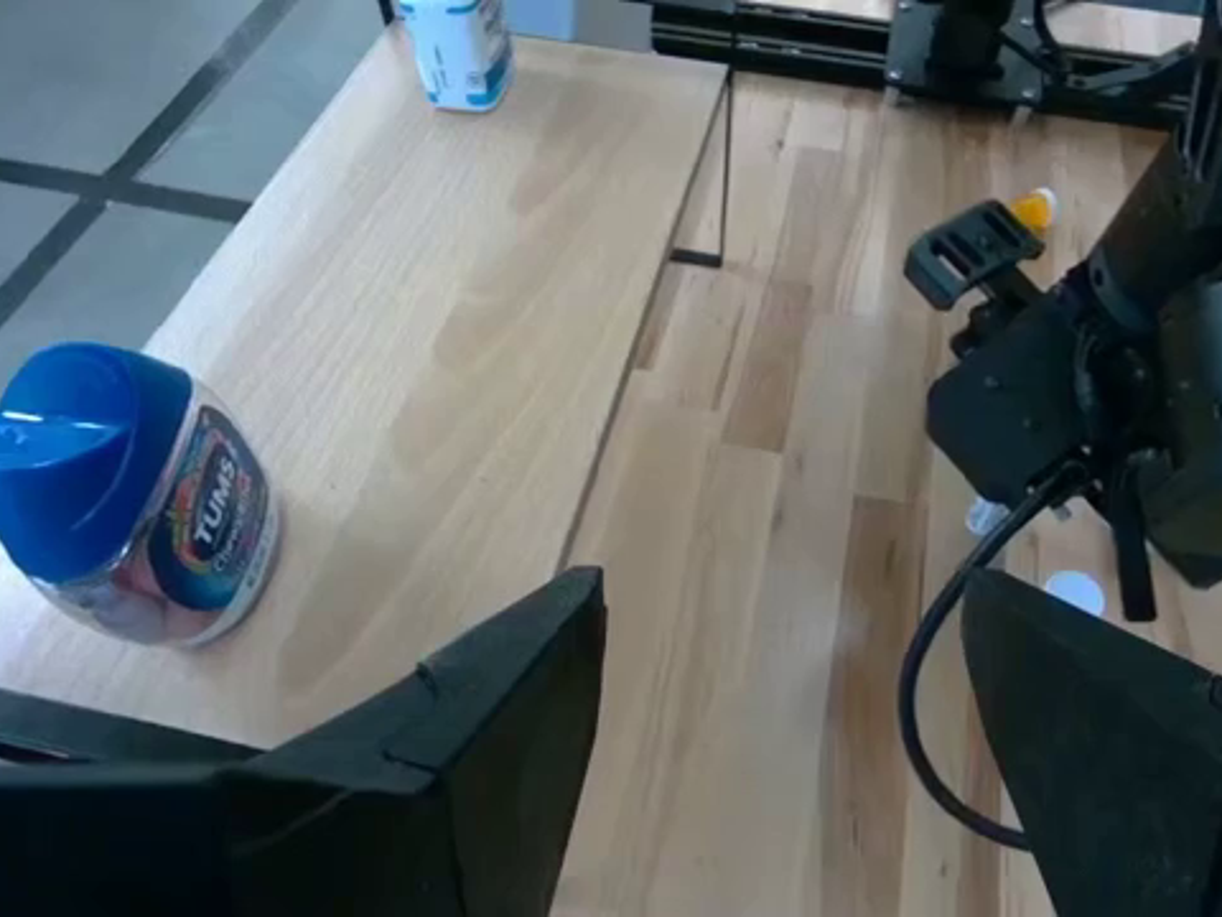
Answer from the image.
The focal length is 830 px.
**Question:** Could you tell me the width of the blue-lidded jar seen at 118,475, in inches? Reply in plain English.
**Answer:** A gripper closing on the blue-lidded jar seen at 118,475 needs an opening of about 3.5 in.

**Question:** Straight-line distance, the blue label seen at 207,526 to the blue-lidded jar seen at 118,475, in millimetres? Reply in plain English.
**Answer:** Straight-line distance, the blue label seen at 207,526 to the blue-lidded jar seen at 118,475: 34 mm.

